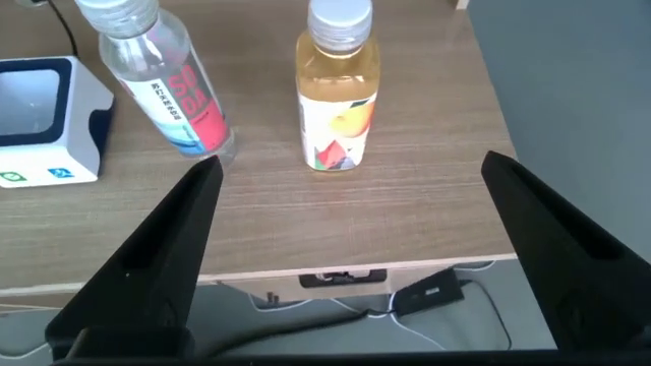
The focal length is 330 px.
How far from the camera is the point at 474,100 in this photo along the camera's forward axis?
0.403 metres

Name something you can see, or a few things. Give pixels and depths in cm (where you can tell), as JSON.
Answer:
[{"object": "yellow juice bottle", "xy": [339, 86]}, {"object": "white barcode scanner", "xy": [41, 120], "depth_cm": 31.8}, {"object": "clear water bottle", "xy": [162, 86]}]

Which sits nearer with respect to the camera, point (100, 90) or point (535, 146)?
point (100, 90)

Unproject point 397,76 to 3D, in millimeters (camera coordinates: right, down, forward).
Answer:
(90, -131, 410)

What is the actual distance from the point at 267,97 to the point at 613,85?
60.61 inches

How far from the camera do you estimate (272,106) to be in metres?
0.381

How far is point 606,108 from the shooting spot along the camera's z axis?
125.8 centimetres

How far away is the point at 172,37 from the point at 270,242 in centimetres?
19.2

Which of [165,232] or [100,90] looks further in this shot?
[100,90]

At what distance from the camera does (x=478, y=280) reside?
3.162ft

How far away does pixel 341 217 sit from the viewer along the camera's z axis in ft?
1.106

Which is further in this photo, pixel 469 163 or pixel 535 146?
pixel 535 146

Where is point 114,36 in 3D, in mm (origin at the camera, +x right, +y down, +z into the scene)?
(-130, -90, 203)

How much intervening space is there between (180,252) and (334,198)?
0.261m

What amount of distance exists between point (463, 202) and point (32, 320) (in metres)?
1.083

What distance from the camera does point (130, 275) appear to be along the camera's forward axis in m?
0.075

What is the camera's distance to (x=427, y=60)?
1.386 feet

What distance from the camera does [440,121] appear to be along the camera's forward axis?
390 mm
